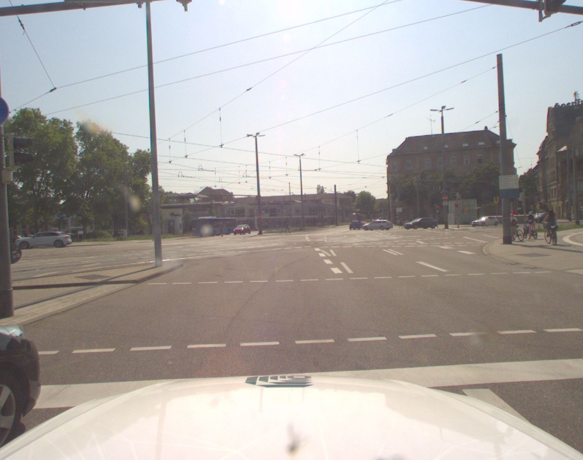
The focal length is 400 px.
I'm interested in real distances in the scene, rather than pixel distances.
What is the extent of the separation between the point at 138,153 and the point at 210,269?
7173cm

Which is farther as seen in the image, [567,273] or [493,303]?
[567,273]

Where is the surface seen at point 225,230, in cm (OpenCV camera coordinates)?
(-1127, 4, 6703)

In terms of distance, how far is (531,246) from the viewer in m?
20.2

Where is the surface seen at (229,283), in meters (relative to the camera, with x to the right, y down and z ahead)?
(-1.70, 1.40, 10.75)

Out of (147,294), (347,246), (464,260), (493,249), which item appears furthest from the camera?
(347,246)

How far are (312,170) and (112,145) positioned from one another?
2081 inches

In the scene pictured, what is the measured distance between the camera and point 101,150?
217 feet

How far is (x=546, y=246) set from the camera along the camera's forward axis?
1954 cm

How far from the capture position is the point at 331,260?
16.9m

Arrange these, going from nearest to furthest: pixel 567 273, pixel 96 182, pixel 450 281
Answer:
pixel 450 281 → pixel 567 273 → pixel 96 182

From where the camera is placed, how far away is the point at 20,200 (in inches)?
2209

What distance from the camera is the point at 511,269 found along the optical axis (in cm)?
1286

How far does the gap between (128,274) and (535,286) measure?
1071 centimetres

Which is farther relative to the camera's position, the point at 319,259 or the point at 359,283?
the point at 319,259

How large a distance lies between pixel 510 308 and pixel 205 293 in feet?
19.7

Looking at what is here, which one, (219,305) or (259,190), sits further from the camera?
(259,190)

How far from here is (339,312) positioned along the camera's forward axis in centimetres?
699

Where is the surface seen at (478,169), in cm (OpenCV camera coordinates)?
(3505, -1133, 7753)

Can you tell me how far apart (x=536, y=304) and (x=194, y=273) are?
9374 mm

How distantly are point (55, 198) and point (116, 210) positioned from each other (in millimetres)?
9639

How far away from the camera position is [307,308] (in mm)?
7302

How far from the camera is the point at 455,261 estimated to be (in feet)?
50.3
